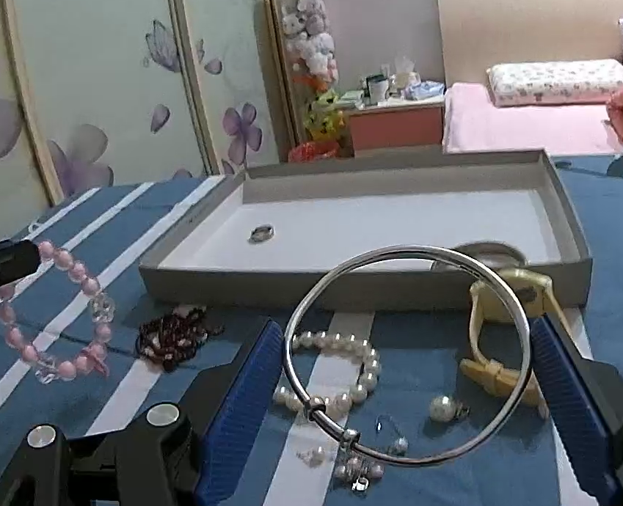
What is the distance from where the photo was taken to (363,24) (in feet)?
6.891

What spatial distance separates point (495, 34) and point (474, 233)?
197.4cm

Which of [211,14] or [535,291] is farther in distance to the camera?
[211,14]

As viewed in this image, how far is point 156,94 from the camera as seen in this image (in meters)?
1.453

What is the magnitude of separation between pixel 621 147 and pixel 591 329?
124.7 cm

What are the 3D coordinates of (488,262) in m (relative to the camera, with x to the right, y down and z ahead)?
(0.124, 0.008, 0.302)

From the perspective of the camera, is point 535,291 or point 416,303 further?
point 416,303

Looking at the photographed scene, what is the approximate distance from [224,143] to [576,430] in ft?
6.193

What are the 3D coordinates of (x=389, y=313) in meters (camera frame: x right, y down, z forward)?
(0.049, 0.039, 0.288)

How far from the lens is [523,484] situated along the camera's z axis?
162mm

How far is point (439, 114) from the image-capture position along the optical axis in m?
1.890

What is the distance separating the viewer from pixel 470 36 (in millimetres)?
1911

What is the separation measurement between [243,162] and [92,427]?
1.839 m

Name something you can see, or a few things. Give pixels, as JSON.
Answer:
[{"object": "thin silver bangle", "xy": [409, 355]}, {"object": "dark red bead bracelet", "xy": [178, 329]}]

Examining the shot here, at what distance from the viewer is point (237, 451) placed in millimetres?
84

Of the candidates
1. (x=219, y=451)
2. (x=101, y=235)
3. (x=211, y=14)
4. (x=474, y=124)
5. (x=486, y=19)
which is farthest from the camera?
(x=486, y=19)

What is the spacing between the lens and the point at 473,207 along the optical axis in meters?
0.384

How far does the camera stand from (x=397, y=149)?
2.041 metres
